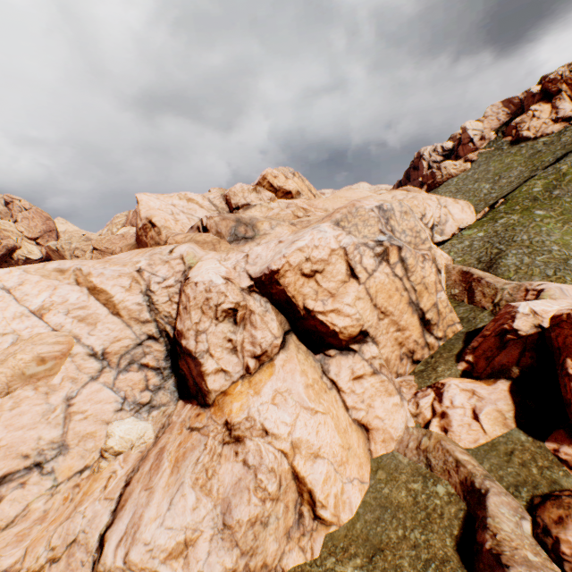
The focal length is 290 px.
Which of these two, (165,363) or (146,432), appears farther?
(165,363)

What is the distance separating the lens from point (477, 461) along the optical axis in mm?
16719

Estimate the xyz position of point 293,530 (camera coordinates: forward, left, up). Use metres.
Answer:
(15.62, -0.41, -13.35)

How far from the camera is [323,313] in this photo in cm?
2183

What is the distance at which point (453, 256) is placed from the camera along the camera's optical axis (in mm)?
38938

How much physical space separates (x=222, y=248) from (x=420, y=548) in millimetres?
27217

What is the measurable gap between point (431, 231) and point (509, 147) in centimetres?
5117

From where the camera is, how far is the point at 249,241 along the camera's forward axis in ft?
100

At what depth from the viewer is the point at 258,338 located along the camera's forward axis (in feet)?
71.4

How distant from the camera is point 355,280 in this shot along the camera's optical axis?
22969 millimetres

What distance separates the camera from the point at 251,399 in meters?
19.2

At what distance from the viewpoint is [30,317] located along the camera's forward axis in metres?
23.4

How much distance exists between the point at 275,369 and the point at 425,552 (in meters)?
12.3

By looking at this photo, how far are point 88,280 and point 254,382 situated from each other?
17.4 meters

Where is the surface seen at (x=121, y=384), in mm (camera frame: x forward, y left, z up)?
(24484, 14040, -8455)

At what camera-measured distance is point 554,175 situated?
1711 inches

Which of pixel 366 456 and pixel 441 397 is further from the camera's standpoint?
pixel 441 397

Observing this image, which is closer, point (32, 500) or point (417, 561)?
point (417, 561)

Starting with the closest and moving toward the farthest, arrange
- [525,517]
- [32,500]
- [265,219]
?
1. [525,517]
2. [32,500]
3. [265,219]

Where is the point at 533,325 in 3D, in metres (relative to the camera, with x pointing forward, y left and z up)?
(21.28, -18.39, -2.96)

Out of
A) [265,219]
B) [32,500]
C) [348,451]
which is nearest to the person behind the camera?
[348,451]

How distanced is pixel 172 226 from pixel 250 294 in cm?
1769

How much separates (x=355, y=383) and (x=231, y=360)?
9.47 m
